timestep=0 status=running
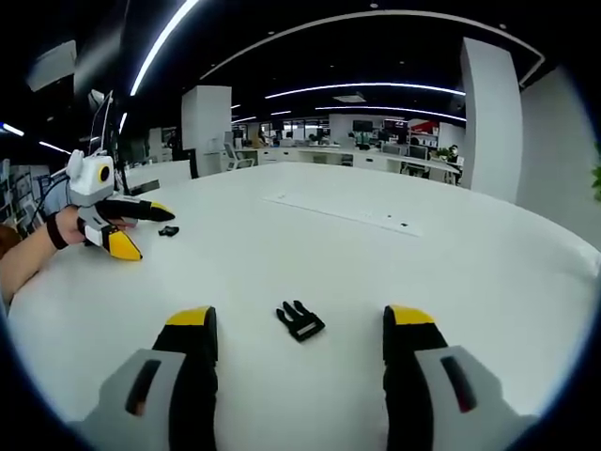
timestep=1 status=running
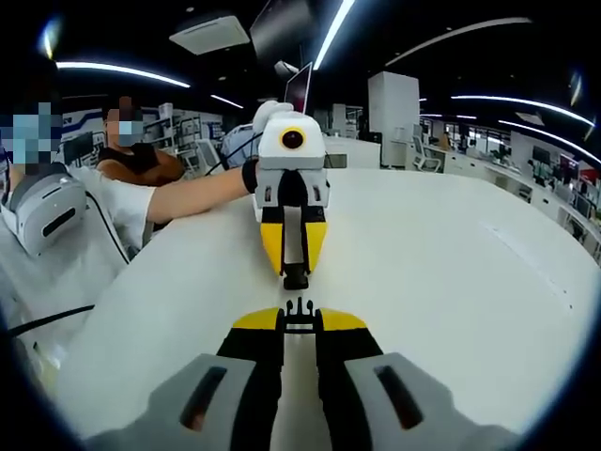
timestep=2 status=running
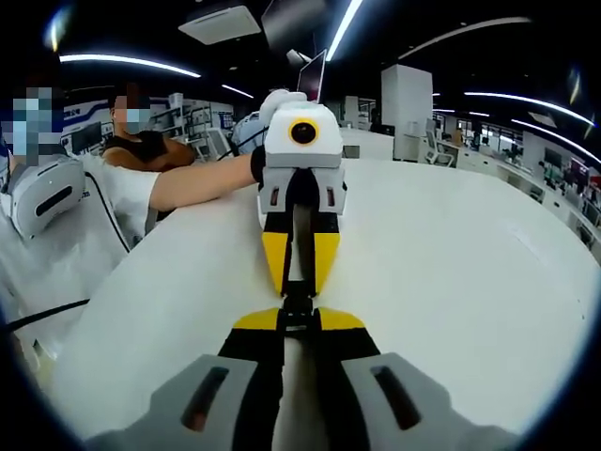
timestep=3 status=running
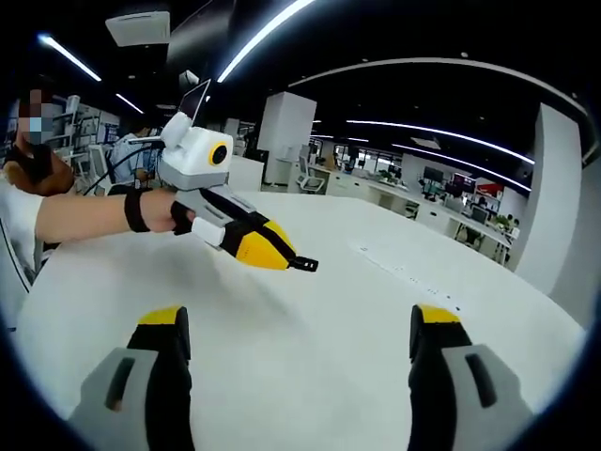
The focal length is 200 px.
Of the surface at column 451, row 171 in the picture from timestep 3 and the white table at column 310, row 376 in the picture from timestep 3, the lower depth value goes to the white table at column 310, row 376 in the picture from timestep 3.
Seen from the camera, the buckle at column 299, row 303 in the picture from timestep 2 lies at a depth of 130 mm.
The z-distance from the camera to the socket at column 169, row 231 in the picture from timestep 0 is 230 mm.
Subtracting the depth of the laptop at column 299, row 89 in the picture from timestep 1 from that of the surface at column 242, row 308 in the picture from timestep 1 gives -546 mm.
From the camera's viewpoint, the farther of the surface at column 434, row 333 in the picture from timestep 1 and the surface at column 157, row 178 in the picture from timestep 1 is the surface at column 157, row 178 in the picture from timestep 1.
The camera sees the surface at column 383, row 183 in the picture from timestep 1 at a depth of 481 mm.
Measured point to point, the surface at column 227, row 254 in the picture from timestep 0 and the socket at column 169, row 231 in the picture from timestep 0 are 113 mm apart.
